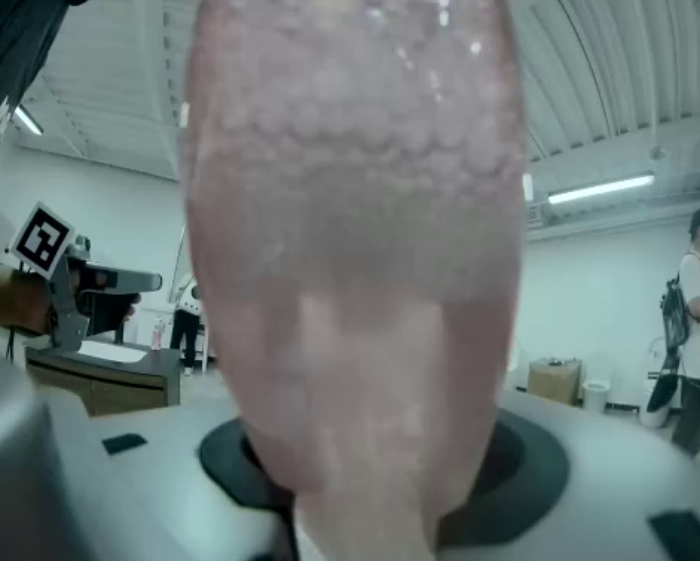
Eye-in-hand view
Between pixel 562,249 and pixel 553,125, which is nearer the lens? Answer in a sentence. Answer: It looks like pixel 553,125 is nearer.
So how far away from us is pixel 559,274 in this picture? Tell me briefly. Answer: Roughly 2.56 m.
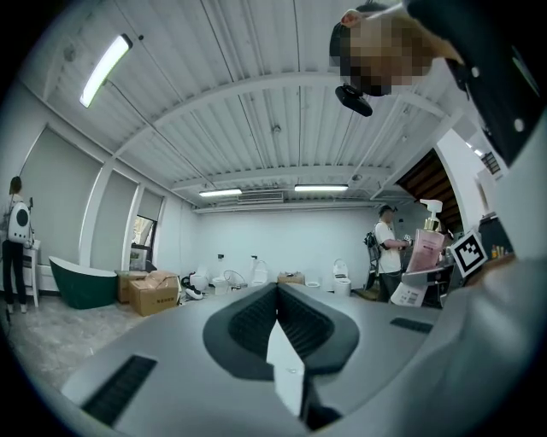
Between pixel 209,192 and pixel 373,173, which is nearer the lens? Answer in a sentence. Answer: It looks like pixel 373,173 is nearer.
So how far away from us is pixel 290,159 in this picture? Tell me briefly. Answer: Roughly 2.31 m.
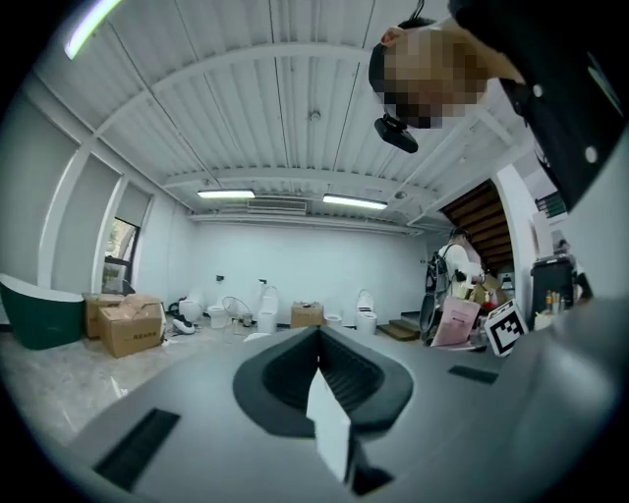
So how far away from us is pixel 378,191 in this picture? Tell me briefly. Answer: Roughly 2.58 m.
